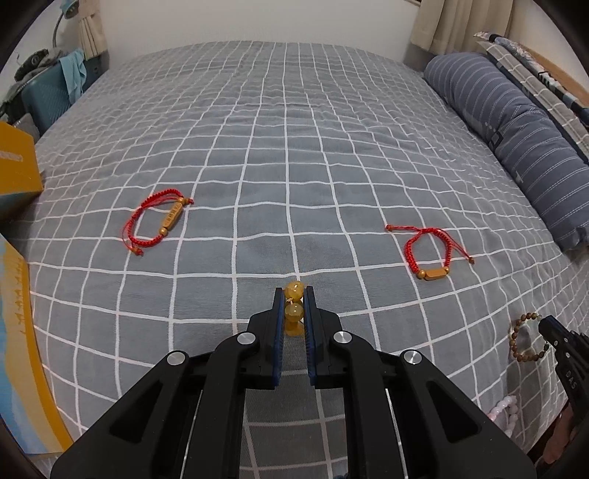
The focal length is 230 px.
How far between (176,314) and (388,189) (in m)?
0.254

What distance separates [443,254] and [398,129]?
12.13 inches

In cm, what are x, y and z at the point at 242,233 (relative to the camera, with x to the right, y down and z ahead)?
(-4.4, -0.7, 19.1)

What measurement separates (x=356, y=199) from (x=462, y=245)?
139 millimetres

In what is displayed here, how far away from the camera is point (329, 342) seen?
73 millimetres

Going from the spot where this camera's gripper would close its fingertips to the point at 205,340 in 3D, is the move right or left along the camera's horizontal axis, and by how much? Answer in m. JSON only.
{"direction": "left", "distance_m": 0.059}

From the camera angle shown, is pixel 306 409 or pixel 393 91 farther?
pixel 393 91

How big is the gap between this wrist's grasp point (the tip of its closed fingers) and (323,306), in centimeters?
3.8

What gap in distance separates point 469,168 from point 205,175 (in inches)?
19.13

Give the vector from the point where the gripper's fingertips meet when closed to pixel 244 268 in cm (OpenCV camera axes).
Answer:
(-3.7, -1.5, 4.0)

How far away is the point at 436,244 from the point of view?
0.204 meters

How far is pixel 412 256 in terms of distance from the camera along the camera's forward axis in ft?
0.612

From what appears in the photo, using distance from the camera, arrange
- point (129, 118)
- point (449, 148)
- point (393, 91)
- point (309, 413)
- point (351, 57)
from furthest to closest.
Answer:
point (351, 57)
point (393, 91)
point (449, 148)
point (129, 118)
point (309, 413)

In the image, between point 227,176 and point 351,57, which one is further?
point 351,57

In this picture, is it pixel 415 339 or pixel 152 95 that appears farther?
pixel 152 95

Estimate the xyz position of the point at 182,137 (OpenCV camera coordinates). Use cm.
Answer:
(-16.6, -15.6, 28.3)

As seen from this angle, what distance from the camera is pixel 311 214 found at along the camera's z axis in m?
0.210

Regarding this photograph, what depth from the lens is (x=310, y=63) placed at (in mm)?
577

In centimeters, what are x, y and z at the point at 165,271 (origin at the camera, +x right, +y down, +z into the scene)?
(-10.3, 2.4, 16.1)

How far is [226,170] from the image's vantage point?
0.790 ft

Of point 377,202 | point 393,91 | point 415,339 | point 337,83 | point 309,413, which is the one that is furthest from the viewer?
point 393,91

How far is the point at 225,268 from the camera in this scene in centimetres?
16.9

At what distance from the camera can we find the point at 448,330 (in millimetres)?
152

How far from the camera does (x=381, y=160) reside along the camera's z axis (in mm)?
294

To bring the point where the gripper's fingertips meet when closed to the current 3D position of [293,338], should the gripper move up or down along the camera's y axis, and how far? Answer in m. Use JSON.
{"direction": "down", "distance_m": 0.031}

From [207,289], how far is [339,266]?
0.105 m

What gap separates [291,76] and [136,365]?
67.8cm
